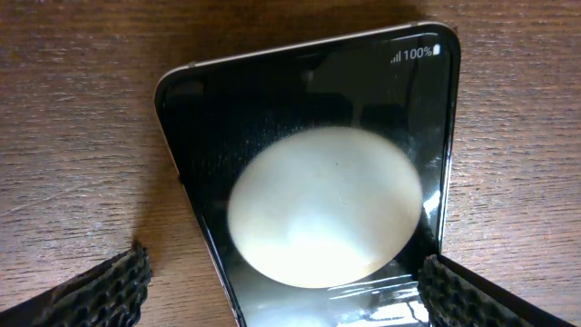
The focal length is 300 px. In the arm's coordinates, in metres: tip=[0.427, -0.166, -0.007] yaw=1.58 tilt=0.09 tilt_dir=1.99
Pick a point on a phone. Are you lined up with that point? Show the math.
Phone: at (369, 81)
Spot straight below the gripper: (288, 268)
Error right in the image: about 0.020 m
Error up in the image: about 0.059 m
Image right, in the arm's axes = (cos(yaw), sin(yaw)) = (cos(1.58), sin(1.58)) = (-0.009, 1.000)
Image up, in the arm's axes = (-sin(yaw), cos(yaw)) = (-1.000, -0.009)
Move = error right * image right + error up * image up = 0.020 * (-0.009, 1.000) + 0.059 * (-1.000, -0.009) = (-0.059, 0.019) m
New position = tip + move = (0.427, -0.166) + (-0.059, 0.019) = (0.368, -0.147) m
Distance to move = sqrt((-0.059)^2 + 0.019^2) = 0.062 m
Lined up (within 0.02 m)? 0.062 >= 0.02, so no
